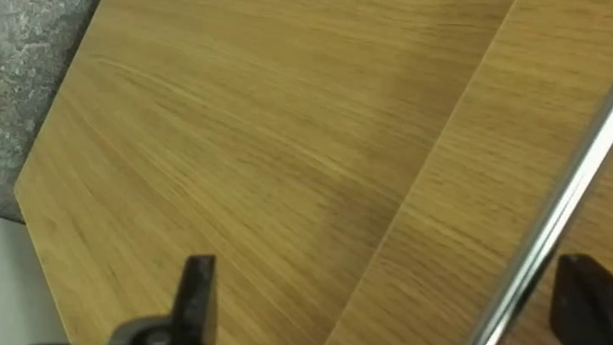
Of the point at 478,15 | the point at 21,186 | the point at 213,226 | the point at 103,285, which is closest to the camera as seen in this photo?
the point at 478,15

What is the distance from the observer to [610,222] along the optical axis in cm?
18.2

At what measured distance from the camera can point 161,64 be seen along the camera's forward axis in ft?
1.63

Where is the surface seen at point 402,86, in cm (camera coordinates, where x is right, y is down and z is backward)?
(4.1, -3.7, -27.7)

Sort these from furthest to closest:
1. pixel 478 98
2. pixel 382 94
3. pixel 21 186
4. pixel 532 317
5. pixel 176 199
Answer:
pixel 21 186 → pixel 176 199 → pixel 382 94 → pixel 478 98 → pixel 532 317

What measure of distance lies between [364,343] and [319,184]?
3.44 inches

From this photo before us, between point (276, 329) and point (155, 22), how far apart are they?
0.34 metres

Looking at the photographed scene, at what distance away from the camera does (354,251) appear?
0.869 ft

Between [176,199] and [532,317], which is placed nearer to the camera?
[532,317]

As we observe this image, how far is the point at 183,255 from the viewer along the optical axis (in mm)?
373

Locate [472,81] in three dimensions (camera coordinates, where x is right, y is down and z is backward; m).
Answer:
(0.061, -0.033, -0.238)

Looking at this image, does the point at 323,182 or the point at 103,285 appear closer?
the point at 323,182

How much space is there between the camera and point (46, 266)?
1.805 ft

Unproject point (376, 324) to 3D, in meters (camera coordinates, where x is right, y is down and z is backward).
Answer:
(0.026, 0.057, -0.232)

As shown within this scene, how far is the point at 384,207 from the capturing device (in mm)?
260

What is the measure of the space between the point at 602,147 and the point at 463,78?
3.76 inches

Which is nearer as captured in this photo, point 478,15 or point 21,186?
point 478,15

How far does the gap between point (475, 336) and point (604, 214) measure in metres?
0.05

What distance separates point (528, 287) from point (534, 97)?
0.07 meters

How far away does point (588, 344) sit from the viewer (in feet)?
0.48

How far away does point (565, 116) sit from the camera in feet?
0.67

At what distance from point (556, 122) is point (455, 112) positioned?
43 mm

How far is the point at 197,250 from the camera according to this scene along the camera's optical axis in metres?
0.36
